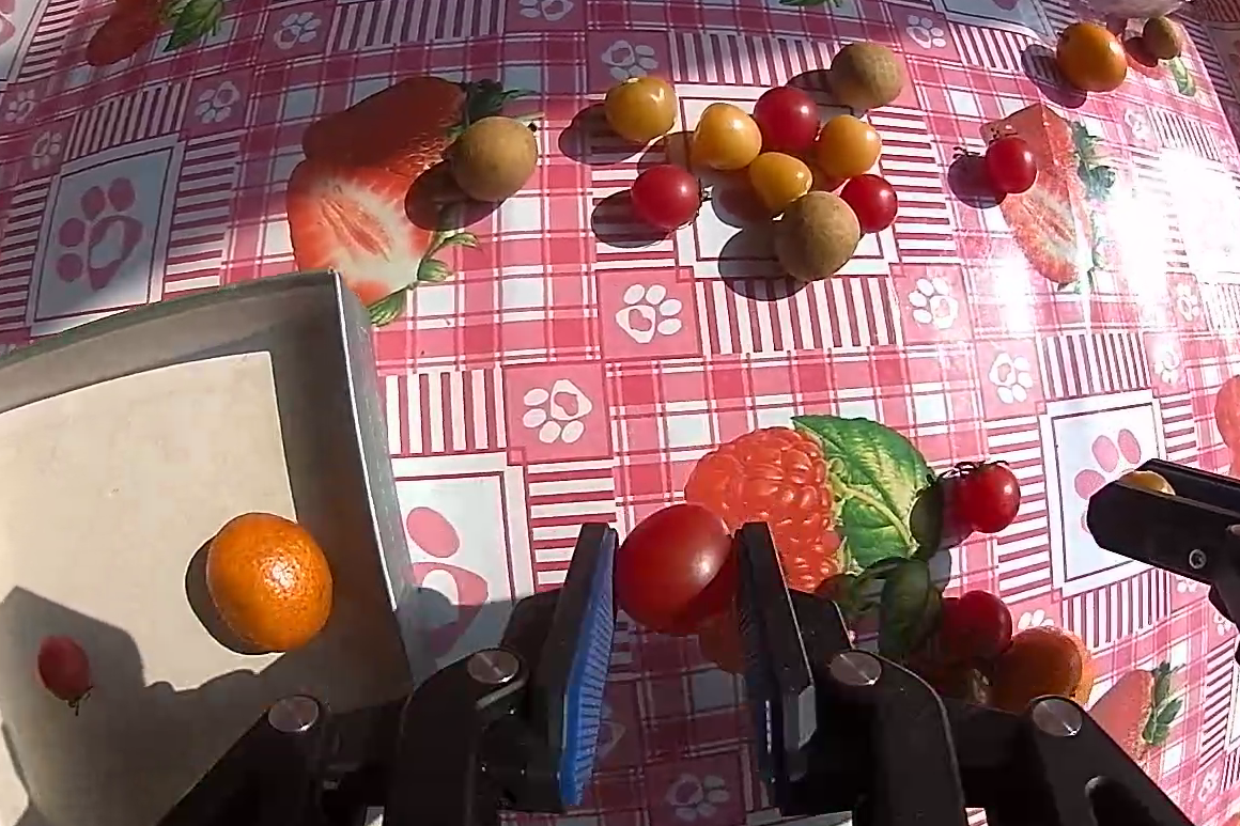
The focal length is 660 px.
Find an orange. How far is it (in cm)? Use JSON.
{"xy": [269, 576], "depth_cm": 13.5}
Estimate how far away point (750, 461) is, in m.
0.197
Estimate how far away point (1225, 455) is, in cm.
23.3
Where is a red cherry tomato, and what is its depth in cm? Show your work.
Position in the image: (672, 571)
Edges: (675, 504), (675, 633)
Span in the image = 633 − 504 = 129 px
Physical span ≈ 2.4 cm
Distance from the camera = focal length × physical span / span in the image = 660 × 2.4 / 129 = 12.3 cm
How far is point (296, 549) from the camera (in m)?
0.143
